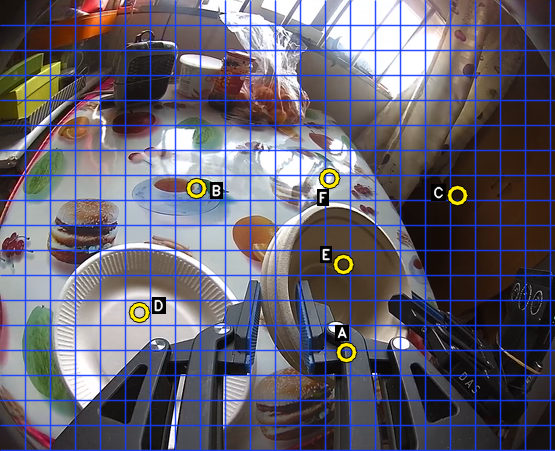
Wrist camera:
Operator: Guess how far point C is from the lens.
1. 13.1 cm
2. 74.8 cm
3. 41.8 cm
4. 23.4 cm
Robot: 2
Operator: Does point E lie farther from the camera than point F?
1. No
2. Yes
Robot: 1
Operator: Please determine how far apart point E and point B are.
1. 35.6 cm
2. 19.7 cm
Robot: 2
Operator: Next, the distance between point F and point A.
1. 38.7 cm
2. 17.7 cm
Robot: 1
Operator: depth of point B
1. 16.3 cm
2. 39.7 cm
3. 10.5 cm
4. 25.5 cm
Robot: 4
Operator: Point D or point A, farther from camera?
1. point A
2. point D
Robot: 2
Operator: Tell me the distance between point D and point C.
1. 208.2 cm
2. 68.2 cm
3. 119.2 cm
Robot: 3
